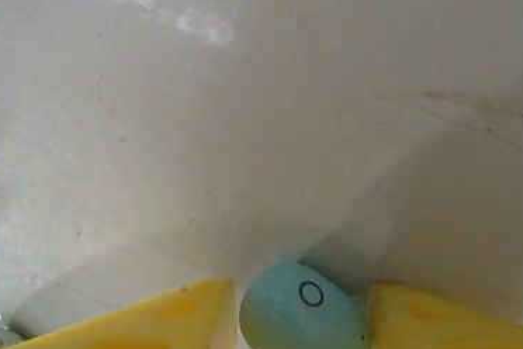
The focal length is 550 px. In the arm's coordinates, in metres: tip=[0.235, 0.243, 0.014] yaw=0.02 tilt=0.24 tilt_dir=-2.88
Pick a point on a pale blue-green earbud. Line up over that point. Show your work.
Pale blue-green earbud: at (304, 324)
Spot straight below the gripper: (301, 306)
Error right in the image ≈ 0.002 m
Error up in the image ≈ 0.005 m (as if seen from straight overhead; perspective puts the point's pixel below the landing spot)
Image right, in the arm's axes = (cos(yaw), sin(yaw)) = (cos(0.02), sin(0.02)) = (1.000, 0.020)
Image up, in the arm's axes = (-sin(yaw), cos(yaw)) = (-0.020, 1.000)
Move = error right × image right + error up × image up = 0.002 × (1.000, 0.020) + 0.005 × (-0.020, 1.000) = (0.002, 0.005) m
Goal = tip + move = (0.235, 0.243) + (0.002, 0.005) = (0.237, 0.248) m
Length of the move = √(0.002² + 0.005²) = 0.005 m
Lined up already (within 0.02 m)? 0.005 < 0.02, so yes
